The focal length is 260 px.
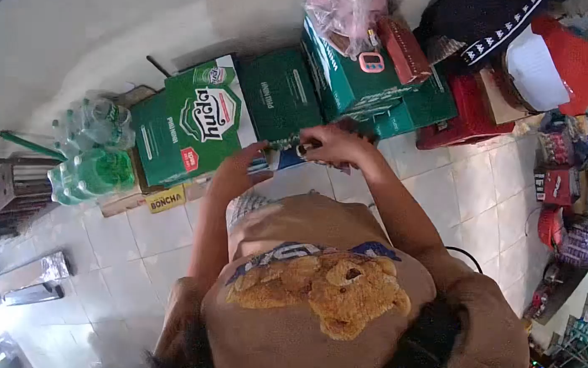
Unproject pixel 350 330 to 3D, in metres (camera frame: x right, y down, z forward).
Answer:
(0.044, 0.111, 0.169)

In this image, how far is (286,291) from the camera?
0.682 feet

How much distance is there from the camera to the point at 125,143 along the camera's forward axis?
0.92 meters

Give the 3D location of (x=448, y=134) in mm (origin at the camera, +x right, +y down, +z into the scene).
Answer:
(644, -214, 918)

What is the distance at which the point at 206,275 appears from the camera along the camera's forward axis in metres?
0.38

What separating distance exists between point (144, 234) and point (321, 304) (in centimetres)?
142.7

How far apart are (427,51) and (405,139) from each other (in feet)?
2.34

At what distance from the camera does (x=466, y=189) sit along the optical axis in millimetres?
1394

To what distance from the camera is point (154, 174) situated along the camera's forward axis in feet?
3.12

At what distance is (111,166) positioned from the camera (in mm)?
775

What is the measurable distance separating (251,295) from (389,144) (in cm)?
142.0

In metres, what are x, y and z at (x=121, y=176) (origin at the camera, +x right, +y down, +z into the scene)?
(-0.684, -0.039, 0.856)

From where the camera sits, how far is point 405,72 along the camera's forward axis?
0.61 metres

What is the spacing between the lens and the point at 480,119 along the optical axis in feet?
2.51

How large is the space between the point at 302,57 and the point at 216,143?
463 mm

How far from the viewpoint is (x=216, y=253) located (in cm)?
39.4
